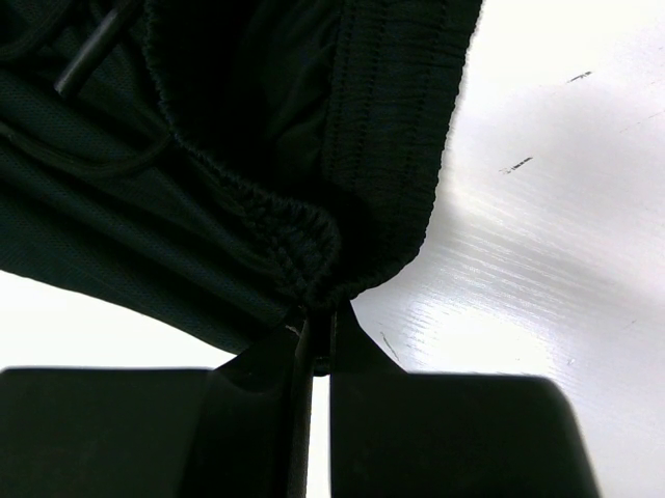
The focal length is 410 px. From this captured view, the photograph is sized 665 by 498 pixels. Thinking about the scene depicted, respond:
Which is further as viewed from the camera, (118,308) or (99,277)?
(118,308)

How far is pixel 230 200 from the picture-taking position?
159mm

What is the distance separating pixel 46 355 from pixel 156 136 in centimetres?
14.8

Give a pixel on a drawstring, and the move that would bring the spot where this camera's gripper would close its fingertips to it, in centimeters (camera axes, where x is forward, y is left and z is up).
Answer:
(88, 57), offset (-0.3, 8.6, 8.8)

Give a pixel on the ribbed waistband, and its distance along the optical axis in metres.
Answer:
[384,125], 0.151 metres

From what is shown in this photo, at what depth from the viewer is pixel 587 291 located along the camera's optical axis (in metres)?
0.17

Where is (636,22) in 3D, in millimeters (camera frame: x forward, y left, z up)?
(139, -101, 77)

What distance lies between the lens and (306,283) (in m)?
0.14

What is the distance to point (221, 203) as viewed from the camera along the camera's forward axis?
16.3cm

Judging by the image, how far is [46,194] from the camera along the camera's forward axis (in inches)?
6.80

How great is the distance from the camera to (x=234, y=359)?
85 millimetres

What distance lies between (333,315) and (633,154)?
0.424 feet

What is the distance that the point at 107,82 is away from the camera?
0.16 meters

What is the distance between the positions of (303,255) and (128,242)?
0.08 metres

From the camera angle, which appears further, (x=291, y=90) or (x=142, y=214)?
(x=142, y=214)

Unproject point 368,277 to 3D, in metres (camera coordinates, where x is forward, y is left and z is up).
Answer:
(0.148, -0.010, -0.011)

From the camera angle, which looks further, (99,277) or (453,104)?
(99,277)

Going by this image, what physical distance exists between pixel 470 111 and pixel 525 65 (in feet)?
0.08

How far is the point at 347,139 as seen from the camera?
0.15 m
